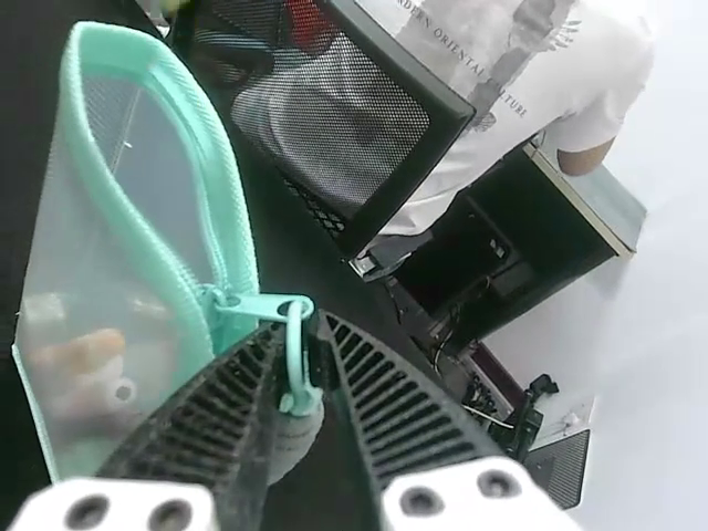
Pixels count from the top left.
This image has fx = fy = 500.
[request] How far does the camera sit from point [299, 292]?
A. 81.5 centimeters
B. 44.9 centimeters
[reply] B
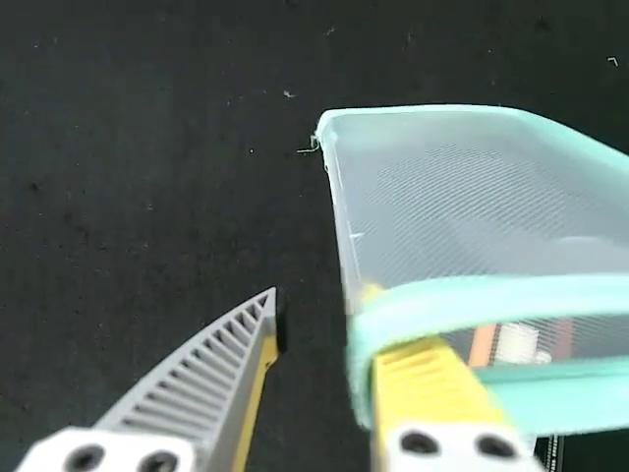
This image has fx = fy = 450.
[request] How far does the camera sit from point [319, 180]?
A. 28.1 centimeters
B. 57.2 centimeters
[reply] A
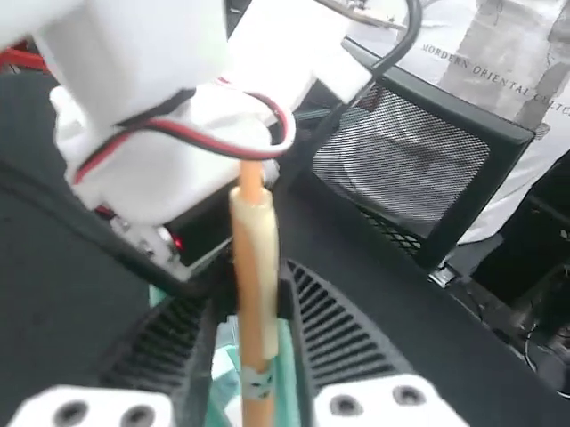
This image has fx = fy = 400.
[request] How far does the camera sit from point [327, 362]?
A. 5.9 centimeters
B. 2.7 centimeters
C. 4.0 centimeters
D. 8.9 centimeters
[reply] D
